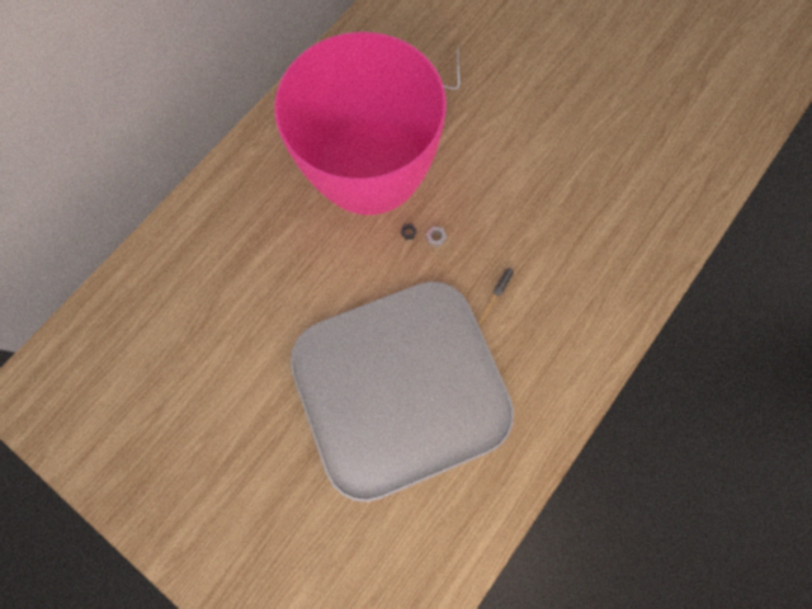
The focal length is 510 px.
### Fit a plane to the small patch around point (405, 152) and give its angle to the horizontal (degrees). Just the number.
0

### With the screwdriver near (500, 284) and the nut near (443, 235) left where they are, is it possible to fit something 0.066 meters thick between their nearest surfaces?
Yep.

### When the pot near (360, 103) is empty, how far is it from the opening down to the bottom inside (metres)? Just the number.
0.182

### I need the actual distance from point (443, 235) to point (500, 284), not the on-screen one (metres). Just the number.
0.132

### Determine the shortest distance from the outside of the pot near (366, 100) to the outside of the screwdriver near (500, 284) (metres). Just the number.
0.208

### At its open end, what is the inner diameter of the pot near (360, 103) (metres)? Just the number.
0.250

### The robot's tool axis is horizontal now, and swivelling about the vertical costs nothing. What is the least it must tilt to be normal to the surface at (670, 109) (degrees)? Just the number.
90

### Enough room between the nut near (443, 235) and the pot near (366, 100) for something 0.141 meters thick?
Nope.

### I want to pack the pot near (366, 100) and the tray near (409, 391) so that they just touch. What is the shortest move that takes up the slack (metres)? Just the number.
0.142

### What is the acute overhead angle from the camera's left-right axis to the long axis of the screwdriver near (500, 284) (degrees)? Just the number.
59

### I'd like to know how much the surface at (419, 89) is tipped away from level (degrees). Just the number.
82

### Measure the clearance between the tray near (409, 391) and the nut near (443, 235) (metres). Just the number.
0.070

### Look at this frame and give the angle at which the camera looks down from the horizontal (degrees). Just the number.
75

